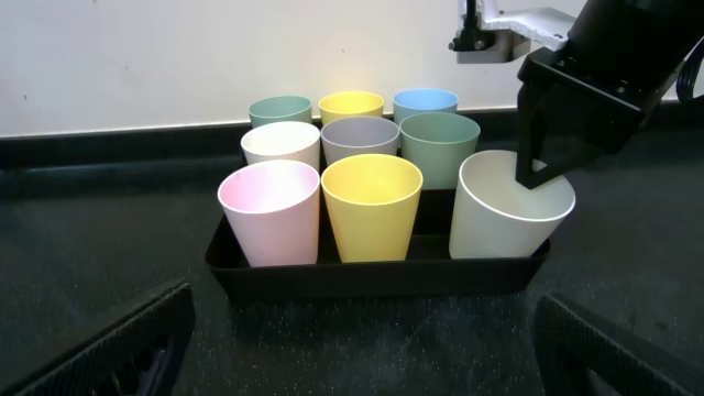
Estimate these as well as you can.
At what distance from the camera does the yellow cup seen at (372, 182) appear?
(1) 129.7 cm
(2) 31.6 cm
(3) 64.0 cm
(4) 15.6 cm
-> (2)
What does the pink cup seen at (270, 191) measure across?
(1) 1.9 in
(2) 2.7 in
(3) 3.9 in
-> (2)
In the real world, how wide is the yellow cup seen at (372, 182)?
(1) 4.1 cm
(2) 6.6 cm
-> (2)
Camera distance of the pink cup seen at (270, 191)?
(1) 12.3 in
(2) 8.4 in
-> (1)
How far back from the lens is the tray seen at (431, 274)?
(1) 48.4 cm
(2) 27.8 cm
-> (2)
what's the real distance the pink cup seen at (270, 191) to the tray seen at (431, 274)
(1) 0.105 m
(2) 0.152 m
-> (2)
